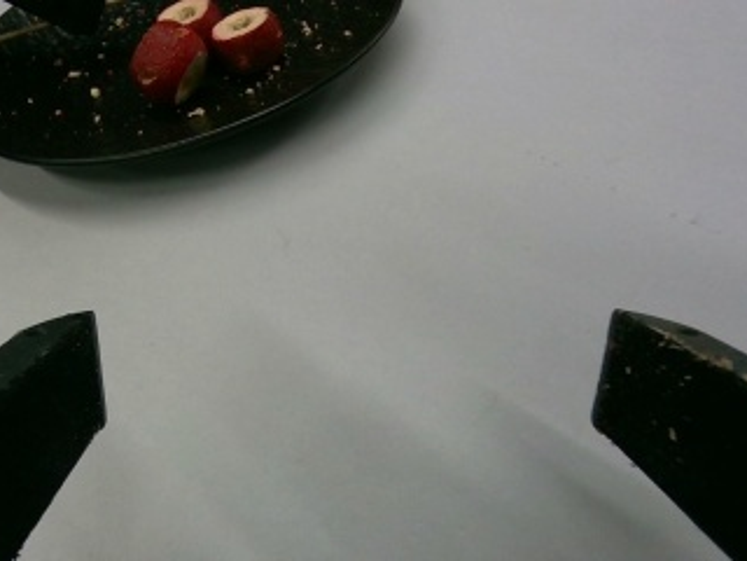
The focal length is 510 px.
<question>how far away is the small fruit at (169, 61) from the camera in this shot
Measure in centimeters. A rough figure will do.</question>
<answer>19 cm</answer>
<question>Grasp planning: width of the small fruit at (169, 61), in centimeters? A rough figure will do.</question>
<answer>3 cm</answer>
